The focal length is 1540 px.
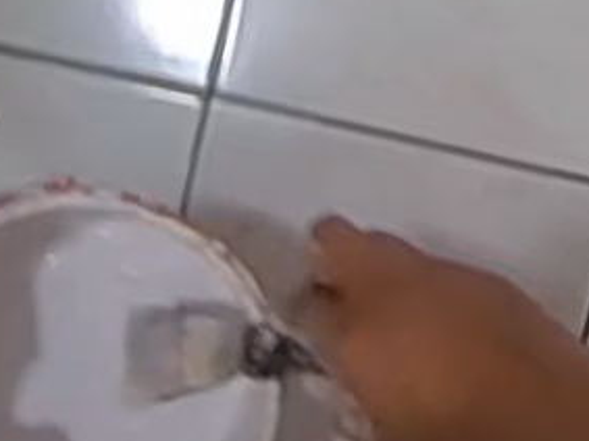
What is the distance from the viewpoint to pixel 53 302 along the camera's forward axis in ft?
2.948

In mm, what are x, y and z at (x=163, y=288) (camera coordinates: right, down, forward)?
(-80, 41, 938)

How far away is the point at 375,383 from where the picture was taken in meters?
0.569

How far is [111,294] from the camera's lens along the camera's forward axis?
0.920m

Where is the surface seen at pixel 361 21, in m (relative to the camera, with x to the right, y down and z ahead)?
(0.049, -0.147, 1.145)

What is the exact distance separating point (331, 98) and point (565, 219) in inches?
7.63

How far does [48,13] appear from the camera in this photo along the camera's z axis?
1.125m

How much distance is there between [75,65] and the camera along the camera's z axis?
3.714 feet

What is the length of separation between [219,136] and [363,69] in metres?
0.118

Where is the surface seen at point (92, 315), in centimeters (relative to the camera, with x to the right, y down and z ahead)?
(-12.0, 5.6, 91.3)

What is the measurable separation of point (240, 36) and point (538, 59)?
21.8 centimetres

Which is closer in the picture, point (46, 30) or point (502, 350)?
point (502, 350)

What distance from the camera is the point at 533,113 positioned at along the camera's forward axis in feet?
3.746

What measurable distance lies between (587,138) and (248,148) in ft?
0.817

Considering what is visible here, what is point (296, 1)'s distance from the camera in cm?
114.2

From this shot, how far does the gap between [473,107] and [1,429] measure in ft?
1.463

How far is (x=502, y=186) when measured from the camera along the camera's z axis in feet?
3.756

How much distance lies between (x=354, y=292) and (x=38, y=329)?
1.172 feet

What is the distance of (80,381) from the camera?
909mm
